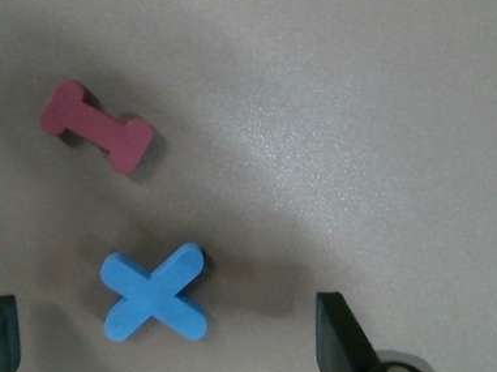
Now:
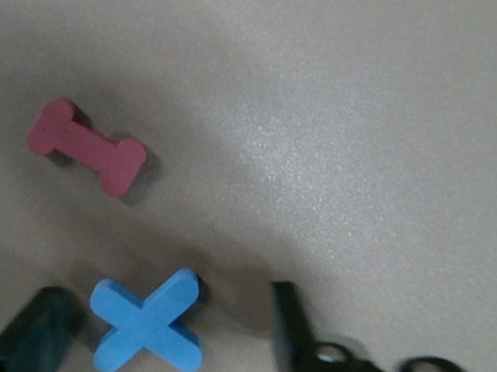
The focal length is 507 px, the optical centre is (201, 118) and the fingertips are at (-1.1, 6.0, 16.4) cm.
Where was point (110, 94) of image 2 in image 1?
[117, 78]
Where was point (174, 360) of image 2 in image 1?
[180, 329]
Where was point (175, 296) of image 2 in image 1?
[181, 268]
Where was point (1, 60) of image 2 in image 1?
[14, 46]
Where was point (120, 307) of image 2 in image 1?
[129, 278]
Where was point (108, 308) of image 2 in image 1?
[118, 280]
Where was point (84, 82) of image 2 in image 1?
[92, 67]
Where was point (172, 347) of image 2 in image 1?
[179, 316]
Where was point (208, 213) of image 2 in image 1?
[211, 189]
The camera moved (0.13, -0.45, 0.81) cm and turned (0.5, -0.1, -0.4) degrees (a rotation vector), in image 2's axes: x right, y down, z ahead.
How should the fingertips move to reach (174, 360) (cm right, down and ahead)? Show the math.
In image 1: (180, 329)
Lens distortion: small
Without the rotation = (180, 329) rotated by (-0.5, 0.1, 0.4) degrees = (179, 334)
Shift in y = 334 - 360 = -26 px
Pixels from centre = 334 - 118 = 216 px
Depth = (focal length · move down - pixels from centre · move ahead) / shift = (507 · (-0.45) - 216 · 0.81) / (-26) = (-228.15 - 174.96) / (-26) = -403.11 / (-26) = 15.5 cm
Right of the camera = (x - centre x) · depth / focal length = (174 - 201) · 15.5 / 507 = -0.8 cm
Down from the camera = (y - centre y) · depth / focal length = (360 - 118) · 15.5 / 507 = 7.4 cm
From the fingertips = (right, down, depth) - fingertips = (-0.8, 7.4, 15.5) - (-1.1, 6.0, 16.4) = (0.3, 1.4, -0.9) cm
Between the fingers? maybe
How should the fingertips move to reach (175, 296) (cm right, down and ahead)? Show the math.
In image 1: (181, 268)
Lens distortion: small
Without the rotation = (181, 268) rotated by (-0.5, 0.1, 0.4) degrees = (181, 273)
Shift in y = 273 - 296 = -23 px
Pixels from centre = 273 - 118 = 155 px
Depth = (focal length · move down - pixels from centre · move ahead) / shift = (507 · (-0.45) - 155 · 0.81) / (-23) = (-228.15 - 125.55) / (-23) = -353.7 / (-23) = 15.4 cm
Right of the camera = (x - centre x) · depth / focal length = (175 - 201) · 15.4 / 507 = -0.8 cm
Down from the camera = (y - centre y) · depth / focal length = (296 - 118) · 15.4 / 507 = 5.4 cm
From the fingertips = (right, down, depth) - fingertips = (-0.8, 5.4, 15.4) - (-1.1, 6.0, 16.4) = (0.3, -0.6, -1.0) cm
Between the fingers? yes
